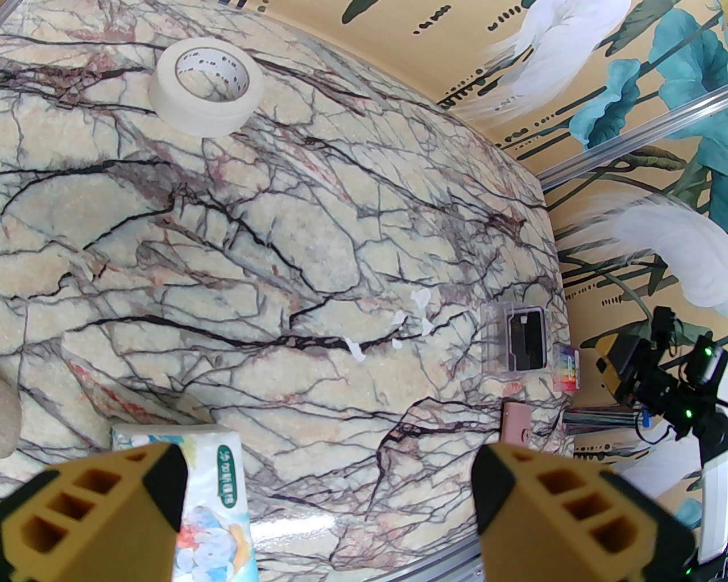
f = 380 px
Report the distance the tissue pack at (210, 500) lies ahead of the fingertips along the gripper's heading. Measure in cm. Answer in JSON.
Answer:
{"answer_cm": 6.0}
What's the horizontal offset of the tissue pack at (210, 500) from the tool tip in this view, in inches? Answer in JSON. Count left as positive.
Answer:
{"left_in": 2.7}
